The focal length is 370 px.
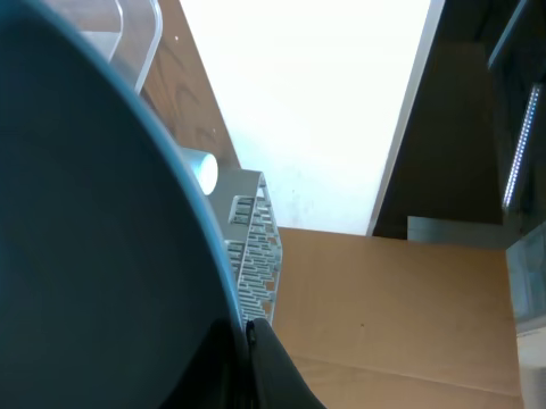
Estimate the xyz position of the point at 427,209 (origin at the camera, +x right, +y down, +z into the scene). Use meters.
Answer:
(0.525, 0.017, 1.315)

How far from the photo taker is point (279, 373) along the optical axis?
0.209ft

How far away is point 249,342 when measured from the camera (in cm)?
7.9

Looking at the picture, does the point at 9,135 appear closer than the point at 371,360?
Yes

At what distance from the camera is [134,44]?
29.4 cm

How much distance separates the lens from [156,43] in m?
0.30

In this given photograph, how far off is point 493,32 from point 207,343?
3874mm

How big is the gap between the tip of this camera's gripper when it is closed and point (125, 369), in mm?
48

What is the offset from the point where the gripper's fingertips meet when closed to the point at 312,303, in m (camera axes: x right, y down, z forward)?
(0.132, 0.283, 1.099)

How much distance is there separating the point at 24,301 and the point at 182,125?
1.639 ft

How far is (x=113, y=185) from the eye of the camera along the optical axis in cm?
10.3

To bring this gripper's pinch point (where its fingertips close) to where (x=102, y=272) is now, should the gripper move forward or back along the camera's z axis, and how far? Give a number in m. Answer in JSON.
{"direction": "forward", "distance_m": 0.018}

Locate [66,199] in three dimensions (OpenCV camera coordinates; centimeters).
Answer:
(-6.5, -0.2, 11.0)

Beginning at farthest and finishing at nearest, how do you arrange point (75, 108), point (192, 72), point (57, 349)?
point (192, 72)
point (57, 349)
point (75, 108)

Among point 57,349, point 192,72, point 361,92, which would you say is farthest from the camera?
point 361,92

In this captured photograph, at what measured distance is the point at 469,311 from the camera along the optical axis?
45.11 inches

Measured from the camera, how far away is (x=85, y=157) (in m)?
0.10

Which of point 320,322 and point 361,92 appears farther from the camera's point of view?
point 320,322

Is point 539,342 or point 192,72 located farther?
point 539,342

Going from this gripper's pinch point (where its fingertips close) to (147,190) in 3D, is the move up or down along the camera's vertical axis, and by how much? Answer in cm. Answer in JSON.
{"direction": "up", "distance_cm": 3.8}

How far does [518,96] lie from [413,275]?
8.996 feet

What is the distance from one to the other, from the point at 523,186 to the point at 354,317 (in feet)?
8.79

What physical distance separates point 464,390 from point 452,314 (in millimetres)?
206

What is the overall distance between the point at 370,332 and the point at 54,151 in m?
1.17

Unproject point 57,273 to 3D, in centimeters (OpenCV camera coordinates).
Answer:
(-7.2, 2.3, 11.6)

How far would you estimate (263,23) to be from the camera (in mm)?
556

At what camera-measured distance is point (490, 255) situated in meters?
1.21
